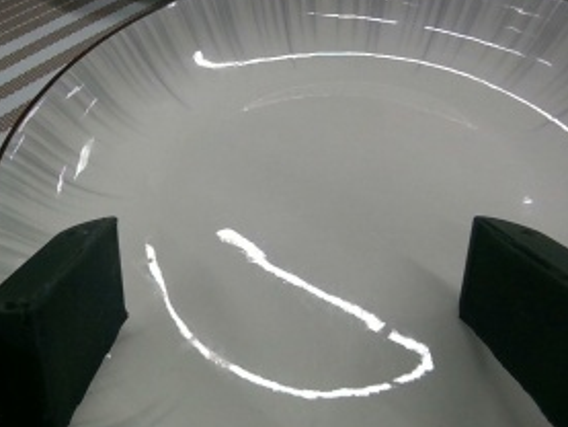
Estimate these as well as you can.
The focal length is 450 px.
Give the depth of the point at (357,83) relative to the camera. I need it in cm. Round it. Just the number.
16
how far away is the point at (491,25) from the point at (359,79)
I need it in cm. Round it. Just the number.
5
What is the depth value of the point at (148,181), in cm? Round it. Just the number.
14
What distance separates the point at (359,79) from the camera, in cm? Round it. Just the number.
16
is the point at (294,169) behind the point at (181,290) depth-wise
Yes.
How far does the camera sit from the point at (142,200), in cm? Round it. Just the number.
13
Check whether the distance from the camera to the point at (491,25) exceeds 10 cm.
Yes.
